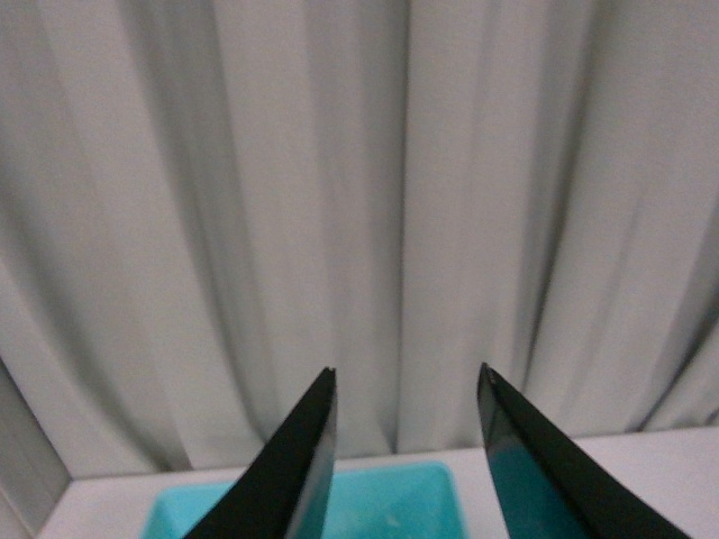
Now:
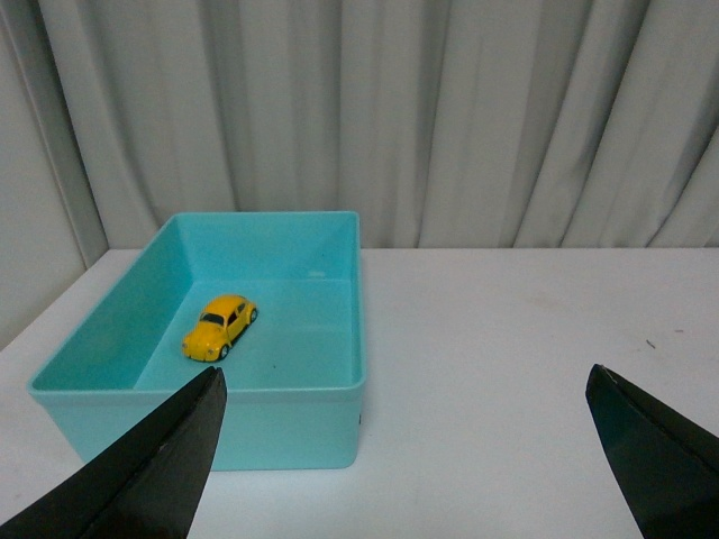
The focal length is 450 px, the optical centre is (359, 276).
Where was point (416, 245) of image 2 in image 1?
hidden
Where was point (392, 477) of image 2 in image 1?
out of view
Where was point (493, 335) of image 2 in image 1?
hidden
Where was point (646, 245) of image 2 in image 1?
out of view
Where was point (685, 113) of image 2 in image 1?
out of view
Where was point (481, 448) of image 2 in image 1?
out of view
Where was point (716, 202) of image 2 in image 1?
out of view
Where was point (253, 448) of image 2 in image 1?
out of view
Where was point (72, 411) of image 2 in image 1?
out of view
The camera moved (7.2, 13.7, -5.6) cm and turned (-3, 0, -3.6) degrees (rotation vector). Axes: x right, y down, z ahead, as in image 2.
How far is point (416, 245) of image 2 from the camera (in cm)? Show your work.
Match in image 1: hidden, so can't triangulate
Depth by eye ~ 68.7 cm
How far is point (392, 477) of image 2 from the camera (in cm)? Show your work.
Match in image 1: out of view, so can't triangulate
Depth by eye ~ 36.5 cm
